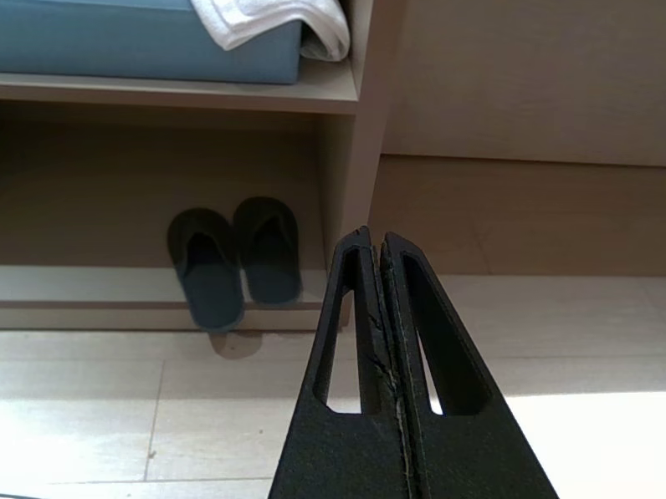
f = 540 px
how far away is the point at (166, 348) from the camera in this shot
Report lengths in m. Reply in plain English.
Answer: The point at (166, 348) appears at a camera distance of 0.862 m.
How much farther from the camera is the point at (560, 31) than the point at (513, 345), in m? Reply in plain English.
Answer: How much farther the point at (560, 31) is than the point at (513, 345) from the camera: 0.165 m.
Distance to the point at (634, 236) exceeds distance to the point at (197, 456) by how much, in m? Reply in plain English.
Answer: The depth offset of the point at (634, 236) relative to the point at (197, 456) is 0.439 m.
